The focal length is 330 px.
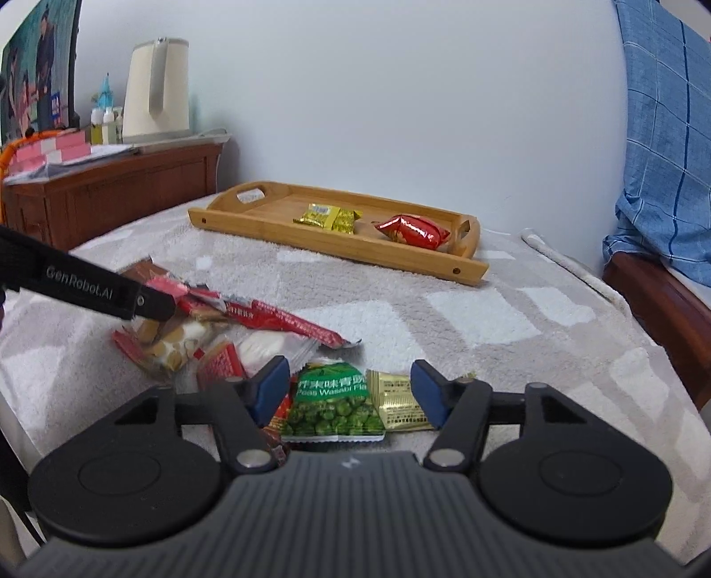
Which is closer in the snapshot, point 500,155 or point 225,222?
point 225,222

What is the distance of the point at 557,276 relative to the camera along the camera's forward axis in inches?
16.43

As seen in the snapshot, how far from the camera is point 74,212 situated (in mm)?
404

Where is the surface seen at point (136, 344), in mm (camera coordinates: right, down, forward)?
(-162, 45, 207)

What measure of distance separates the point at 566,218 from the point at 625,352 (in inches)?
18.55

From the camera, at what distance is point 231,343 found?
200 mm

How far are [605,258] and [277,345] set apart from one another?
0.691m

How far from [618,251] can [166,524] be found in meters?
0.747

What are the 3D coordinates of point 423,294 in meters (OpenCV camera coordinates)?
(0.067, 0.009, 0.308)

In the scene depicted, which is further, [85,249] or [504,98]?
[504,98]

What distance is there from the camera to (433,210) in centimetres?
55.2

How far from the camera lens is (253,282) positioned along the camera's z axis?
30.1 centimetres

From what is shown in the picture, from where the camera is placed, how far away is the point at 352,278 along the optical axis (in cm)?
32.5

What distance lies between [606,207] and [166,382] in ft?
2.708

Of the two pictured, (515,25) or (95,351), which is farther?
(515,25)

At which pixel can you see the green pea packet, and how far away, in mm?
(336,403), 162 mm

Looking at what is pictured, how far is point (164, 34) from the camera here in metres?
0.705

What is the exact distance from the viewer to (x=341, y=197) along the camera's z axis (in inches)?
23.29
